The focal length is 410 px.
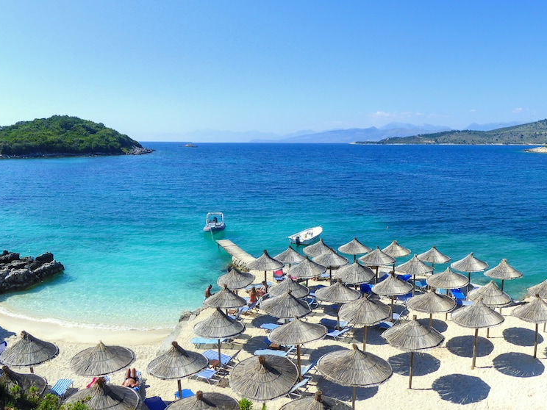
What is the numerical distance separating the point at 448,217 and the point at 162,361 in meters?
35.4

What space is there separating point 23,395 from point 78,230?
29991 millimetres

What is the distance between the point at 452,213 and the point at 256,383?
122ft

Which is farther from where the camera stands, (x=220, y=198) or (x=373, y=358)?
(x=220, y=198)

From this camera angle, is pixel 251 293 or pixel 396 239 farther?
pixel 396 239

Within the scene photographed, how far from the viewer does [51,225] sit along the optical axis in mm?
39334

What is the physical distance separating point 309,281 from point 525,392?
1191 centimetres

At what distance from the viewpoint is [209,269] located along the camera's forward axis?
2673cm

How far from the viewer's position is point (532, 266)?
25031mm

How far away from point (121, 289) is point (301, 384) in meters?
14.6

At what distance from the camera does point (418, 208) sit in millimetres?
45149

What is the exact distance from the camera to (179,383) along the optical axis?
1185 centimetres

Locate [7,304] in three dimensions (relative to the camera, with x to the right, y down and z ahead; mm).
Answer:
(-13774, 5201, 22345)

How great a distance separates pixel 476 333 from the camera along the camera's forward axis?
511 inches

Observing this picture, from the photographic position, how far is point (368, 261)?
1924 cm

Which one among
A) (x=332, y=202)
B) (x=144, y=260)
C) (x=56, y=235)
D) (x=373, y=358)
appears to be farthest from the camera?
(x=332, y=202)

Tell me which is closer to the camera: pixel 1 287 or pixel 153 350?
pixel 153 350

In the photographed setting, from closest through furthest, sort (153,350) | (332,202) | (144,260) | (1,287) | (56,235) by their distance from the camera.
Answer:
1. (153,350)
2. (1,287)
3. (144,260)
4. (56,235)
5. (332,202)

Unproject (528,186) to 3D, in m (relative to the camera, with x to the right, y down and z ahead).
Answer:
(40.95, -3.00, 62.00)

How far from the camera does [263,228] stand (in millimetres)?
36852

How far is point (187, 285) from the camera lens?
24069 millimetres

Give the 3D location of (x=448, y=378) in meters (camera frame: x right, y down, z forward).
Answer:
(5.74, 5.67, 12.83)

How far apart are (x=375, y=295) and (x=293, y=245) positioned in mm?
12252
